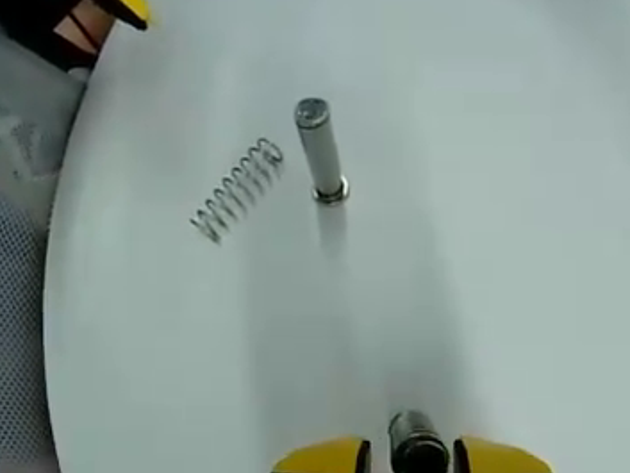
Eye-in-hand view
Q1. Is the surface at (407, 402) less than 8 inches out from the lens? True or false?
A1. True.

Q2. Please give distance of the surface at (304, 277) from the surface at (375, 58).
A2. Approximately 5.3 inches.

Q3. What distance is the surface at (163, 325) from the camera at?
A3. Approximately 6.5 inches.

